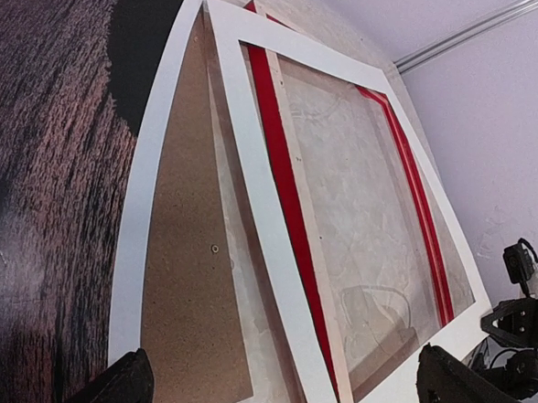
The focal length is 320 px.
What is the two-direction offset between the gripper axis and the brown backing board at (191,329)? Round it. left by 0.05 meters; down by 0.04 meters
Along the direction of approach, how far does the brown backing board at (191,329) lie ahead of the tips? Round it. 0.05 meters
